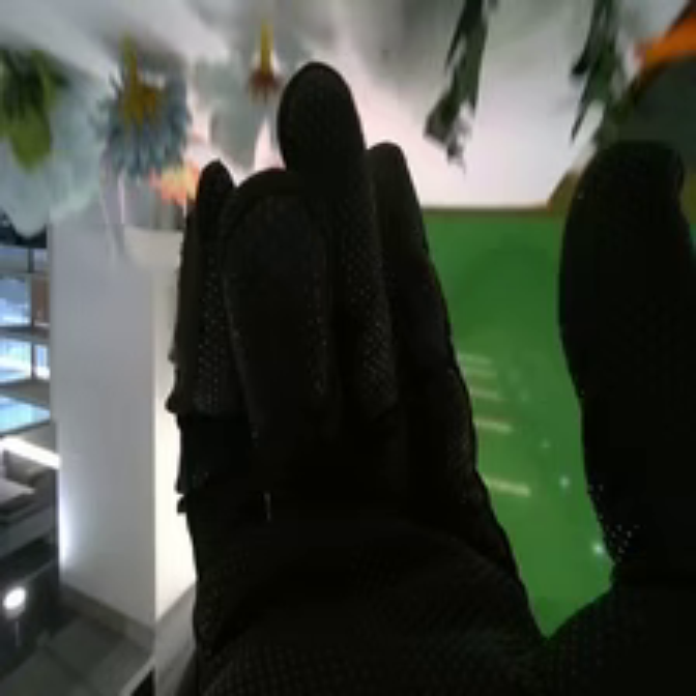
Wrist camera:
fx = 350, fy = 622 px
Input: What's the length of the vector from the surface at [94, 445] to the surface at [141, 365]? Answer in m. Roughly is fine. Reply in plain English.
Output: In the real scene, the surface at [94, 445] and the surface at [141, 365] are separated by 0.66 m, point to point.
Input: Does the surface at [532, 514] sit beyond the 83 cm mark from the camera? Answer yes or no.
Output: Yes.
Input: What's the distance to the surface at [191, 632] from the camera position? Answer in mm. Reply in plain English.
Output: The distance between the lens and the surface at [191, 632] is 3362 mm.
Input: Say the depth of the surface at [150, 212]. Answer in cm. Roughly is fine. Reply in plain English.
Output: The camera sees the surface at [150, 212] at a depth of 275 cm.
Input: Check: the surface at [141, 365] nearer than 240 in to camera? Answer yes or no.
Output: Yes.
